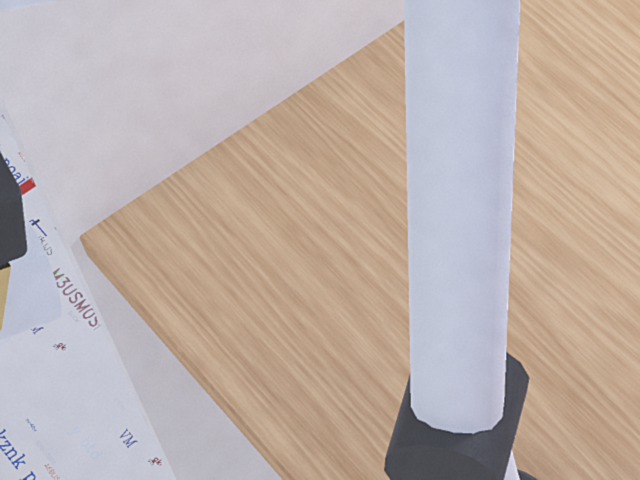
Q1. Of the two, the spot at x=478, y=316 and the spot at x=532, y=399, which is closest to the camera?
[A] the spot at x=532, y=399
[B] the spot at x=478, y=316
A1. B

Q2. Which of the spot at x=491, y=454 and the spot at x=514, y=60 is the camera farther from?
[A] the spot at x=491, y=454
[B] the spot at x=514, y=60
A2. A

Q3. Give me the range from the camera to the spot at x=456, y=177.
[A] 2.88 m
[B] 1.34 m
[C] 1.97 m
A3. B

